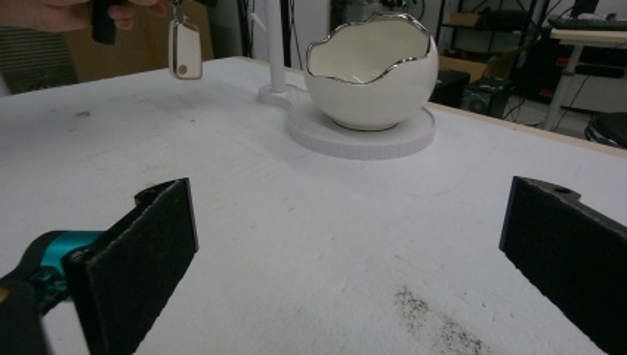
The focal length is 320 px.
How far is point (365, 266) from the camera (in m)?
0.19
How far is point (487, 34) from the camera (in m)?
2.69
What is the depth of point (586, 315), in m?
0.07
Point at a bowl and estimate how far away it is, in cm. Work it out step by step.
Position in the image: (364, 88)
Edge pixels: (309, 95), (437, 53)
Apparent size = sqrt((437 - 309)^2 + (95 - 53)^2) = 135 px
Real size ≈ 12.5 cm
Distance from the camera = focal length * real size / apparent size = 320 * 12.5 / 135 = 29.6 cm
